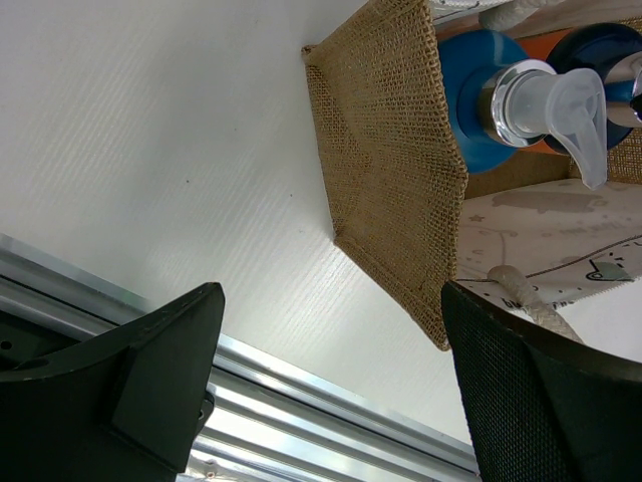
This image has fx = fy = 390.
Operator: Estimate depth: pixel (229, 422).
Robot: The depth of pixel (229, 422) is 0.329 meters.
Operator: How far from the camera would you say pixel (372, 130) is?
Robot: Relative to the camera, pixel (372, 130) sits at a depth of 0.190 meters.
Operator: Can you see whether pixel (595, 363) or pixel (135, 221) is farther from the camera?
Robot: Comparing pixel (595, 363) with pixel (135, 221), the object at greater depth is pixel (135, 221).
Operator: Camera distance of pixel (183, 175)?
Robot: The depth at pixel (183, 175) is 0.262 meters.
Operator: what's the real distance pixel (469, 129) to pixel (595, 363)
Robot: The distance of pixel (469, 129) from pixel (595, 363) is about 0.095 meters.
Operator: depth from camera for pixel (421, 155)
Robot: From the viewpoint of this photo, pixel (421, 155) is 0.153 meters away.
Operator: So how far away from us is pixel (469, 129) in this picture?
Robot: Pixel (469, 129) is at a depth of 0.143 meters.
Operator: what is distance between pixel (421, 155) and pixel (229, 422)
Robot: The segment joining pixel (421, 155) and pixel (229, 422) has a length of 0.283 meters.
